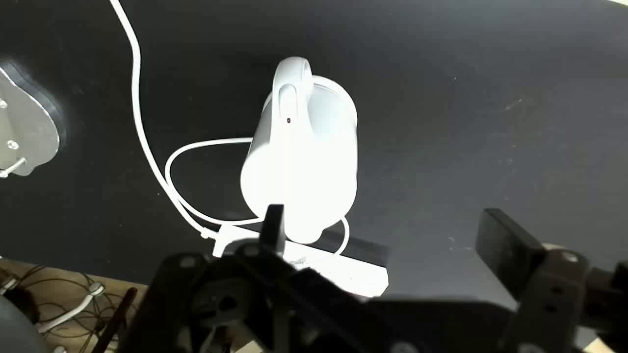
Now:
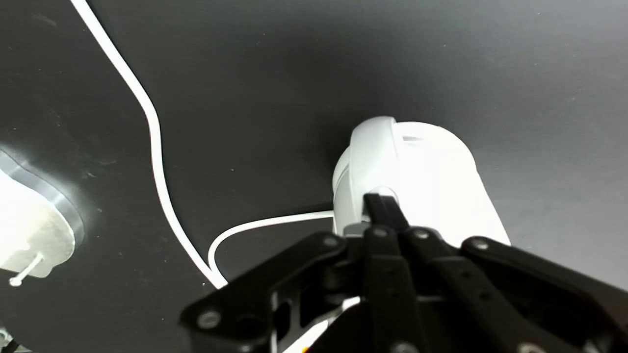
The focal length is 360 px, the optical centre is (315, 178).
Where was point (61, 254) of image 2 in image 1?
[45, 155]
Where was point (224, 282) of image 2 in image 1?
[176, 193]
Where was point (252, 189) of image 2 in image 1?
[203, 116]
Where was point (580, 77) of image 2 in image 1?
[415, 58]
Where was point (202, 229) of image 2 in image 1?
[163, 145]
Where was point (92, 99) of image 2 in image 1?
[92, 32]
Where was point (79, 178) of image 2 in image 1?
[71, 94]
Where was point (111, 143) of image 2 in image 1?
[100, 68]
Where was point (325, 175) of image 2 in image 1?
[257, 111]
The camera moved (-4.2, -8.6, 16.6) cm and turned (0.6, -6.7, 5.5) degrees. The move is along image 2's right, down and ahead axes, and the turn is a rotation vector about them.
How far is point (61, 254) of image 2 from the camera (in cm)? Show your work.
In image 1: (45, 155)
Lens distortion: small
Without the rotation = (45, 155) rotated by (-0.6, 6.7, -5.5) degrees = (105, 182)
Shift in y = 182 - 254 = -72 px
Pixels from centre = 182 - 178 = 4 px
Depth = (focal length * move down - pixels from centre * move ahead) / shift = (360 * (-8.6) - 4 * 16.6) / (-72) = (-3096 - 66.4) / (-72) = -3162.4 / (-72) = 43.9 cm
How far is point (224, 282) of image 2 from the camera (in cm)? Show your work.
In image 1: (176, 193)
Lens distortion: small
Without the rotation = (176, 193) rotated by (-0.6, 6.7, -5.5) degrees = (224, 207)
Shift in y = 207 - 282 = -75 px
Pixels from centre = 207 - 178 = 29 px
Depth = (focal length * move down - pixels from centre * move ahead) / shift = (360 * (-8.6) - 29 * 16.6) / (-75) = (-3096 - 481.4) / (-75) = -3577.4 / (-75) = 47.7 cm
